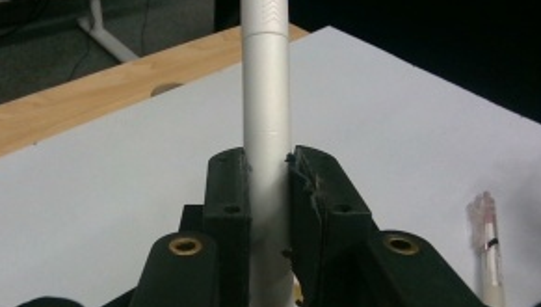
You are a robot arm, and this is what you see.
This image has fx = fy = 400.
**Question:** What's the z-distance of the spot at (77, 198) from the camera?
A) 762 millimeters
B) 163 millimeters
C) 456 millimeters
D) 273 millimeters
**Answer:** D

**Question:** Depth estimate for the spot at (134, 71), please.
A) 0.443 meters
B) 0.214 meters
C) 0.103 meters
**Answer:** A

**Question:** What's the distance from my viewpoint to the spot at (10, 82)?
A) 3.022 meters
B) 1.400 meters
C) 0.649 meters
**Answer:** B

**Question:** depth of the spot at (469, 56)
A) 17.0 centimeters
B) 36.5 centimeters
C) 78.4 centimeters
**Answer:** C

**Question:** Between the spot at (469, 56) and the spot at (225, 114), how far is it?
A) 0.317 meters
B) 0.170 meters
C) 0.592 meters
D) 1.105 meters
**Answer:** C

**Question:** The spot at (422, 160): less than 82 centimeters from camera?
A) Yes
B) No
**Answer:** A

